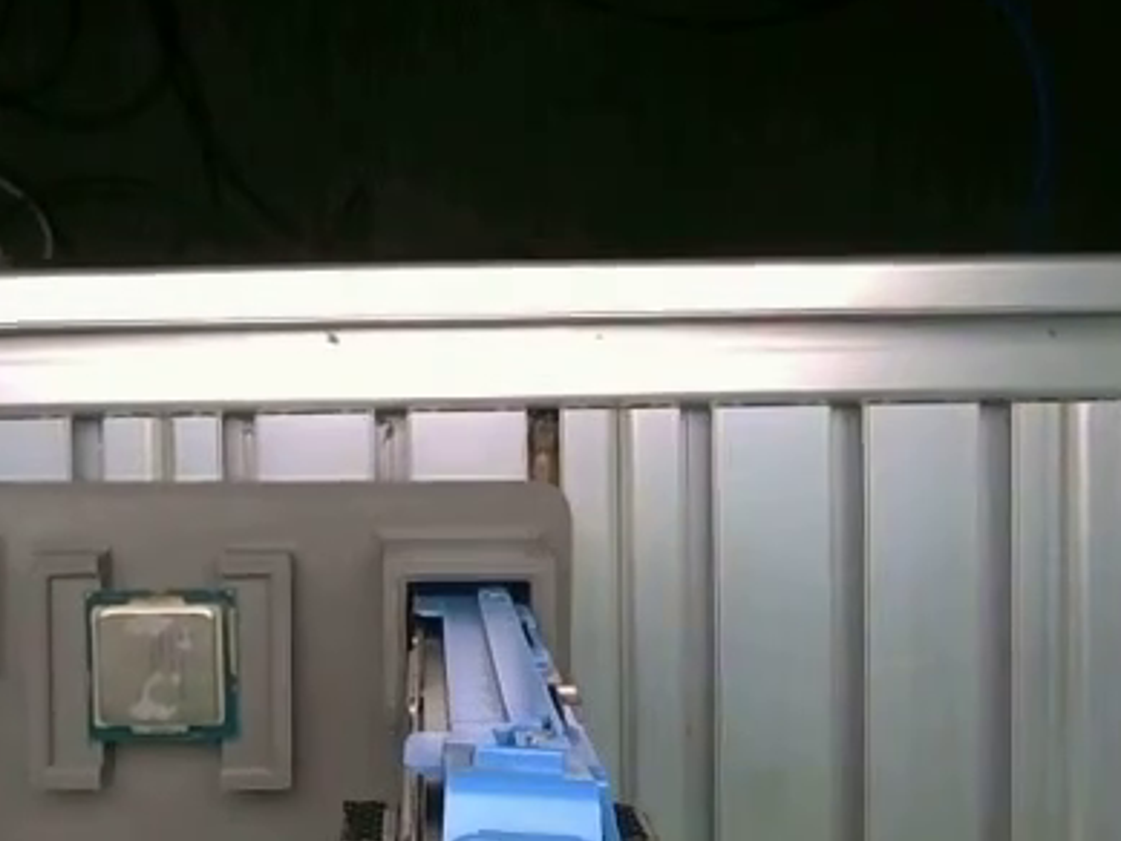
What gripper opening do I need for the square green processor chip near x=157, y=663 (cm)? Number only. 3.6
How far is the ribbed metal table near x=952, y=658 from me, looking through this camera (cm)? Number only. 30.1
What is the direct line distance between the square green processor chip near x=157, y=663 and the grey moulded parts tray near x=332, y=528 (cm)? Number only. 5.4
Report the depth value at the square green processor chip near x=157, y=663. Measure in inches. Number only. 11.0
